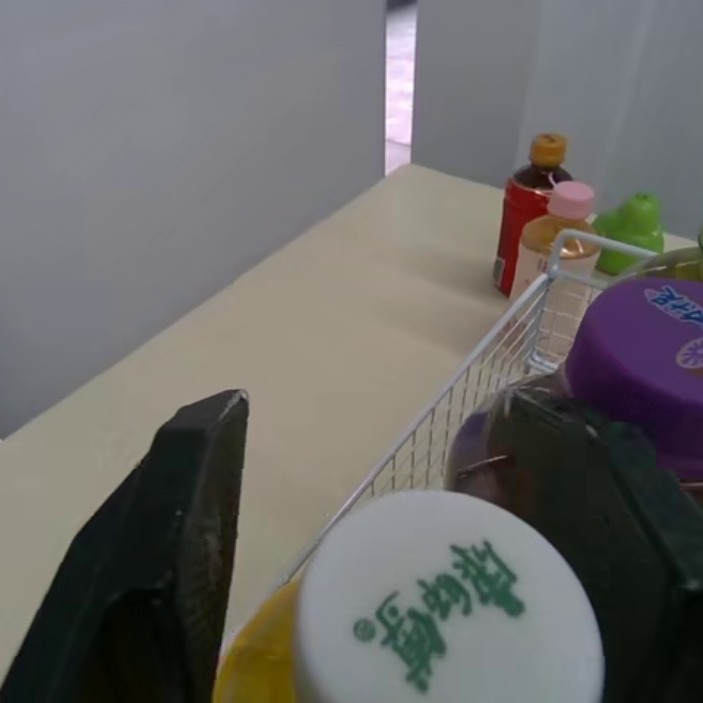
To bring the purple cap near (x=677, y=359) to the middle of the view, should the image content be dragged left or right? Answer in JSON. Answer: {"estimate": "left"}
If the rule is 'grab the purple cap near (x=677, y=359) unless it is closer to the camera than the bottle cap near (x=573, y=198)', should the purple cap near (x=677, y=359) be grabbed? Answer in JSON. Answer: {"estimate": "no"}
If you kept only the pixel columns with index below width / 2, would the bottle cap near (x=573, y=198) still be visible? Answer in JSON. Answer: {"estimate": "no"}
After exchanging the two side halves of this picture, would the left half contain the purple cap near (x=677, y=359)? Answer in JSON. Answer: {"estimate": "yes"}
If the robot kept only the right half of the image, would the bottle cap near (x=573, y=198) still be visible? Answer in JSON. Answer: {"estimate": "yes"}
